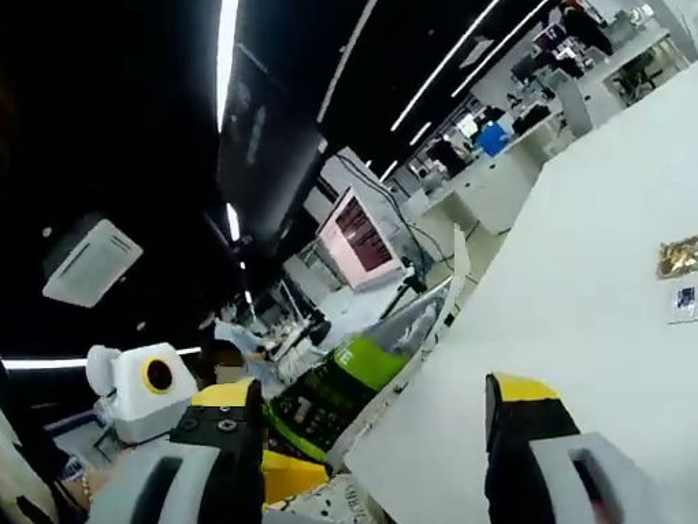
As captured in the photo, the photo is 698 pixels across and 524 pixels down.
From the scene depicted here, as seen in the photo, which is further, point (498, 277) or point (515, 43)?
point (515, 43)

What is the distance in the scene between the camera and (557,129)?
193.8cm

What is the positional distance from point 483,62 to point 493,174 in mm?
3693

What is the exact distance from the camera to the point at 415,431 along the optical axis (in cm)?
37.5

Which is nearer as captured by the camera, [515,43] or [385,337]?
[385,337]

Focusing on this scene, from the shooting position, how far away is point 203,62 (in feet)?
5.391

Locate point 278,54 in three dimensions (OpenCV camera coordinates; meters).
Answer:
(-0.727, -1.988, 2.210)

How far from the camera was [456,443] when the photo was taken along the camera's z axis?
289mm

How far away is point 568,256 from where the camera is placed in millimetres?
391

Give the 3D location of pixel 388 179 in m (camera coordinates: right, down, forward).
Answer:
(0.779, -1.671, 5.690)

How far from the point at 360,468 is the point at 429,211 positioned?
3542mm

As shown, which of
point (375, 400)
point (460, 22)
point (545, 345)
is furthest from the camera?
point (460, 22)

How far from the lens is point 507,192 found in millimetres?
2389

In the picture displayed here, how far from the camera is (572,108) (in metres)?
1.333

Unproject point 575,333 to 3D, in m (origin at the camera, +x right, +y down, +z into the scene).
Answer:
(0.271, 0.090, 0.264)

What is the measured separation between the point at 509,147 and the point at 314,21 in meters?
2.198

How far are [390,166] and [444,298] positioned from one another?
240.77 inches

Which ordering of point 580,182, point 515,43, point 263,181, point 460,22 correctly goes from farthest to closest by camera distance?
1. point 515,43
2. point 460,22
3. point 263,181
4. point 580,182

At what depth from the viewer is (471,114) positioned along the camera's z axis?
15.618 ft

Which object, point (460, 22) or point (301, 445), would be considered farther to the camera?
point (460, 22)

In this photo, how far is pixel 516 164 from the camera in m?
2.168

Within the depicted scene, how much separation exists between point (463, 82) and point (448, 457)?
612.5 centimetres

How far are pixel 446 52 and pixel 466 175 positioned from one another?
2.817 meters
